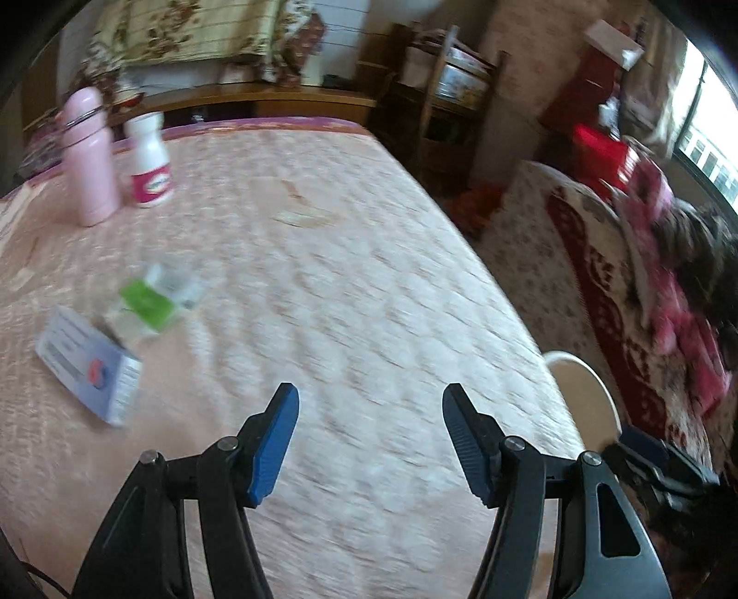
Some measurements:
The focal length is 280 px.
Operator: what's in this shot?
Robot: A two-jaw black gripper on each side faces a pale quilted surface with a few bottles, a small box and a packet on it, in a cluttered room.
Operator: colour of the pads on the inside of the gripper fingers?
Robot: The pads are blue.
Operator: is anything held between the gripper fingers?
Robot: No, they're empty.
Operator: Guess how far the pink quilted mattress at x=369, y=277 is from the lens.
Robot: Roughly 249 mm
